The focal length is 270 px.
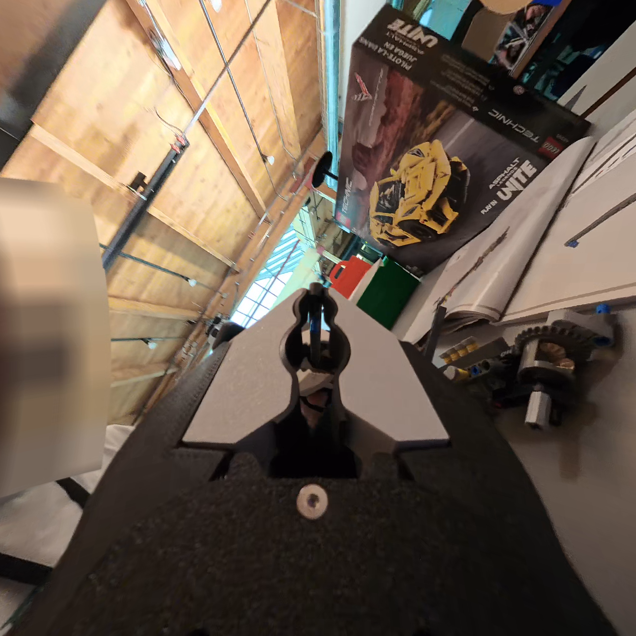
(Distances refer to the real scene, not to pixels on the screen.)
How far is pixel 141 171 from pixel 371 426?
3.735 metres

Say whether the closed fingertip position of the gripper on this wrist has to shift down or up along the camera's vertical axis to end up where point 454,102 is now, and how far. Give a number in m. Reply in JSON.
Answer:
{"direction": "up", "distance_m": 0.216}

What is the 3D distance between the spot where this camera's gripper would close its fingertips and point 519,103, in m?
0.329

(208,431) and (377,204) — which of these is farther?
(377,204)

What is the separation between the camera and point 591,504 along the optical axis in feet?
0.313

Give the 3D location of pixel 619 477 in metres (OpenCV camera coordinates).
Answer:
(0.105, 0.055, 0.093)

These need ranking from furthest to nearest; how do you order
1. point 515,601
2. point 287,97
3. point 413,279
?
point 287,97 → point 413,279 → point 515,601

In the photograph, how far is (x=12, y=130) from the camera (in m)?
1.417

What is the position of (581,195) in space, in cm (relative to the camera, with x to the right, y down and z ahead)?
(20.5, -9.5, 20.8)

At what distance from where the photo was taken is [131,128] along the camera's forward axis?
8.359 ft

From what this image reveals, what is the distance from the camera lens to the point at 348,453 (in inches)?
8.35

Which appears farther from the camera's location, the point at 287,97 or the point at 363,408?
the point at 287,97

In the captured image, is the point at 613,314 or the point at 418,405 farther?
the point at 613,314

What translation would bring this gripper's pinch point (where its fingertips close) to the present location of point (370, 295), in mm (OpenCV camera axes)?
(128, -39, 490)

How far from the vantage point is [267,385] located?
0.078 meters

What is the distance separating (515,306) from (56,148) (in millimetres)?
3067

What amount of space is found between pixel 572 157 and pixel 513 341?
18.8 centimetres

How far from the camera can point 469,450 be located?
6.2 cm

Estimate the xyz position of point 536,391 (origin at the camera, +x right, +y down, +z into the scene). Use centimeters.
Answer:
(9.9, 3.3, 12.0)

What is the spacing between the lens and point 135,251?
11.309 feet

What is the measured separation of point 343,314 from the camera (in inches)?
4.34

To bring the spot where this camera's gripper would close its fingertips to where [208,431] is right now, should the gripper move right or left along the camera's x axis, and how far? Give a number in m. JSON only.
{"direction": "left", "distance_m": 0.026}

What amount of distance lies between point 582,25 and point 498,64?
14.16 inches

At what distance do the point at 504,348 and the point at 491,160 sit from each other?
0.907 feet

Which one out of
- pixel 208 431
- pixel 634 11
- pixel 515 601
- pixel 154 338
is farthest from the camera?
pixel 154 338

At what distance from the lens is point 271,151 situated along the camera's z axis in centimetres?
476.0

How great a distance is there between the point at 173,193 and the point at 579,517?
13.726 ft
